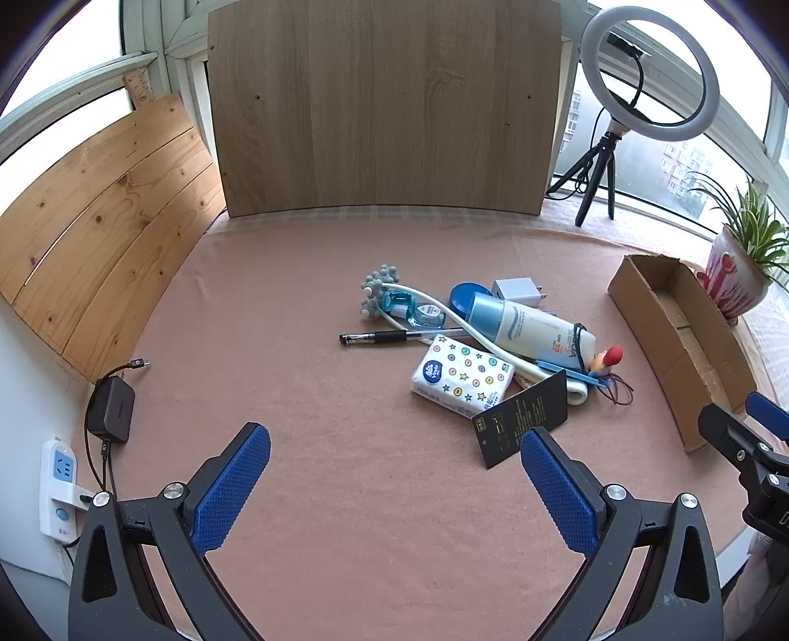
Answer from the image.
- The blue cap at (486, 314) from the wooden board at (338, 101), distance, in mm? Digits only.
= 368
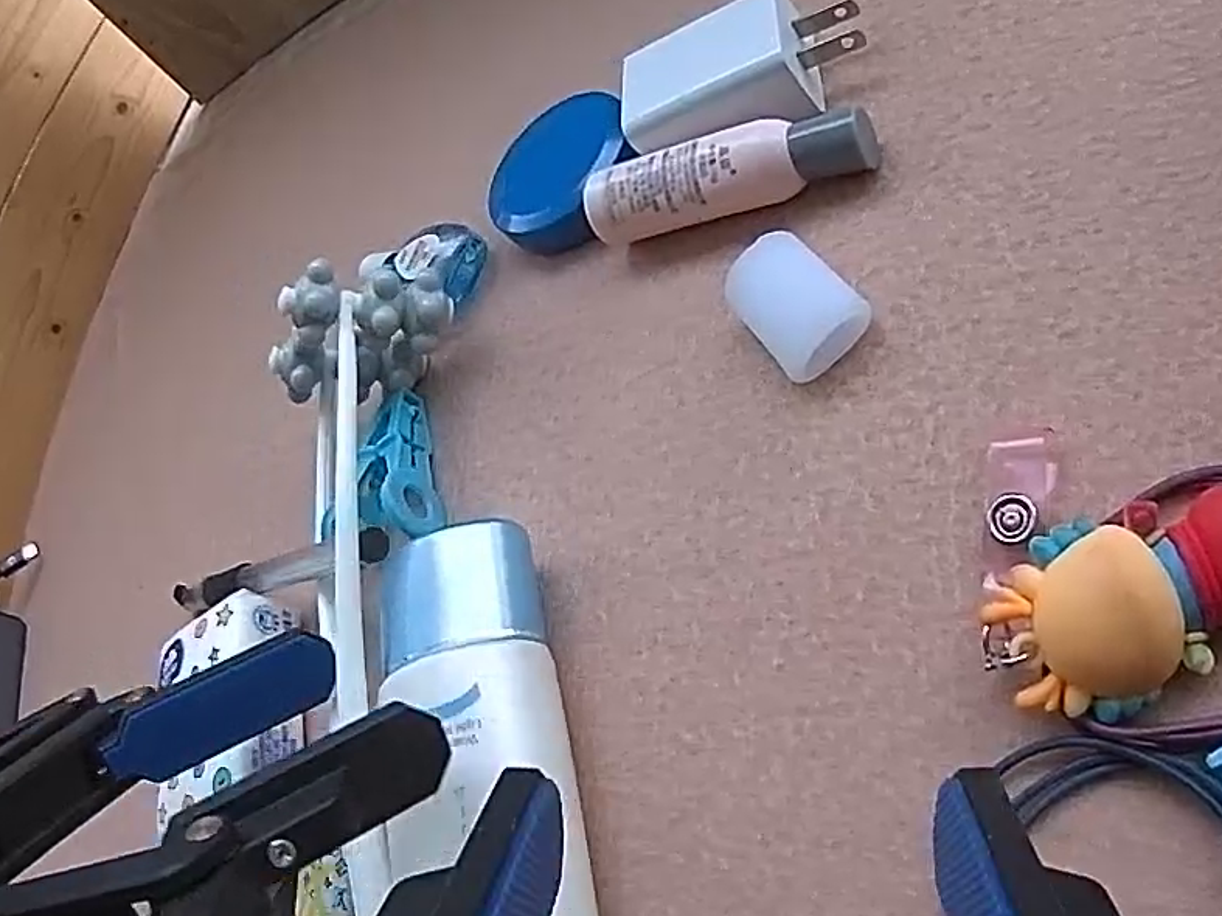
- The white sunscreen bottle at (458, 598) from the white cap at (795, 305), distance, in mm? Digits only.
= 92
